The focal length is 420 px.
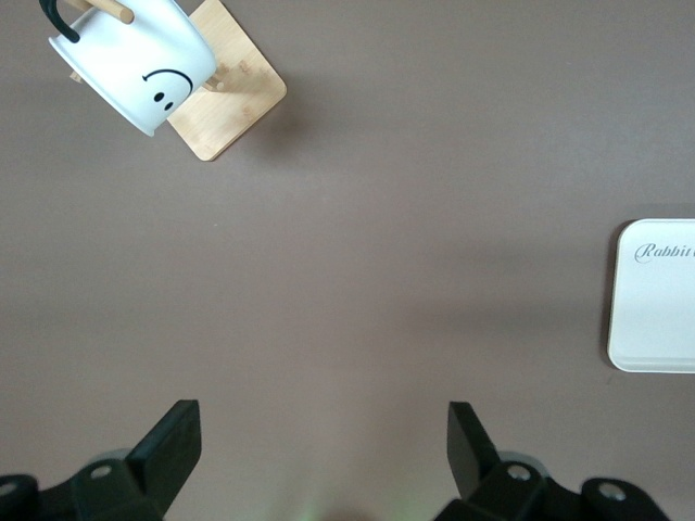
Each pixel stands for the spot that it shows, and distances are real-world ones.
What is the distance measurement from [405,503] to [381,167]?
20.74 inches

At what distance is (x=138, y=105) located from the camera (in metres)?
0.322

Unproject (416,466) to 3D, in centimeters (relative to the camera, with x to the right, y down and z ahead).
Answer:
(10.3, 31.7, 65.9)

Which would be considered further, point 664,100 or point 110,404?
point 110,404

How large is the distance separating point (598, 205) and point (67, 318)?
81.3 centimetres

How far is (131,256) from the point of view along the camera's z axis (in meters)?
0.636

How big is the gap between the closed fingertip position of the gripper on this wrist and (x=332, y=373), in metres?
0.492

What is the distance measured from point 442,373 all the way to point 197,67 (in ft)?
1.675

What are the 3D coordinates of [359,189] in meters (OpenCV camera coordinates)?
(0.013, -0.108, 0.599)

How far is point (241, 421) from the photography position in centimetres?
66.7

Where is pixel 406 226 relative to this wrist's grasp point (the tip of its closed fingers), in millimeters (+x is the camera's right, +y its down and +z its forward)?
(90, -118, 438)

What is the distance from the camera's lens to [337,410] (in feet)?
2.143

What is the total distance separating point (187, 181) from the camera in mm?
613

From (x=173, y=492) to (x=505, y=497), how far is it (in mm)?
98

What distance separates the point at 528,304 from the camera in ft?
1.996

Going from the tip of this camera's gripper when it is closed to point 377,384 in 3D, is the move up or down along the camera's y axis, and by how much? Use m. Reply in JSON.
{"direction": "down", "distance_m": 0.121}

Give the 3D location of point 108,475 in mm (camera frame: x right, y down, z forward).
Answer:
(-61, 53, 104)

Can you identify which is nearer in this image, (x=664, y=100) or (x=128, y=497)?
(x=128, y=497)

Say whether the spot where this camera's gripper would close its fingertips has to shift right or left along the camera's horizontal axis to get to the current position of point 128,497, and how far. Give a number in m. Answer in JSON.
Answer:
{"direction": "left", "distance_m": 0.039}

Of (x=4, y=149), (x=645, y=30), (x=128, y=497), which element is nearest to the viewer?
(x=128, y=497)

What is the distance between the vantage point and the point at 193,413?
0.145 meters

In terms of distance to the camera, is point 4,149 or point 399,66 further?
point 4,149

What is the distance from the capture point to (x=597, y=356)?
61.3 cm

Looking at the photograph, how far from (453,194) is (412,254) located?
0.102m

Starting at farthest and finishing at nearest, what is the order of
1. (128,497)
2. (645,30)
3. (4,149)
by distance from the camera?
(4,149) → (645,30) → (128,497)

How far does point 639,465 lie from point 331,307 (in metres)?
0.525

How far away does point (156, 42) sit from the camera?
30.5 centimetres
